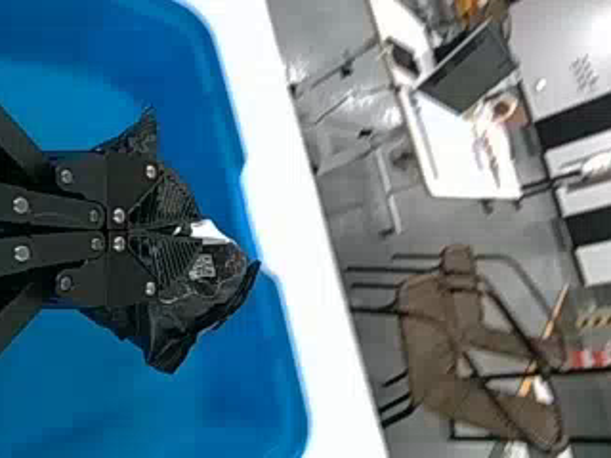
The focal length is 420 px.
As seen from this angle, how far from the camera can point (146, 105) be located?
33.1 cm

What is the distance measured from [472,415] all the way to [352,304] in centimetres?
71.5

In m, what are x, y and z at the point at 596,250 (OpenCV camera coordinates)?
(4.940, 0.373, 6.699)

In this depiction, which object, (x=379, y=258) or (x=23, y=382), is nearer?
(x=23, y=382)

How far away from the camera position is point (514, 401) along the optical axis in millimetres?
1332

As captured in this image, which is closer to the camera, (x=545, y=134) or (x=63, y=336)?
(x=63, y=336)

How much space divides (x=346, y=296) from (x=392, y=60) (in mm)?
1081

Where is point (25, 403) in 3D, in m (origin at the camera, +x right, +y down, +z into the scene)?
(-0.152, 0.096, 0.234)

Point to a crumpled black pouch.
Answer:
(191, 302)

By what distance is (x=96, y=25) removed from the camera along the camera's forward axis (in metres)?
0.27

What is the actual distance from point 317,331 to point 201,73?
0.878ft

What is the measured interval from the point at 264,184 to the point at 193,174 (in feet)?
0.41

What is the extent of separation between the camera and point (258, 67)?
474 mm

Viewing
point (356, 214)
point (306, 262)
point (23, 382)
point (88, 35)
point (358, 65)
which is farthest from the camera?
point (358, 65)

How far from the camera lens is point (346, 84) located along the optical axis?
2.39 m

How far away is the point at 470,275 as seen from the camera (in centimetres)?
153.2

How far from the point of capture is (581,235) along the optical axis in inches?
267.67

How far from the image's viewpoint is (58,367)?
250mm
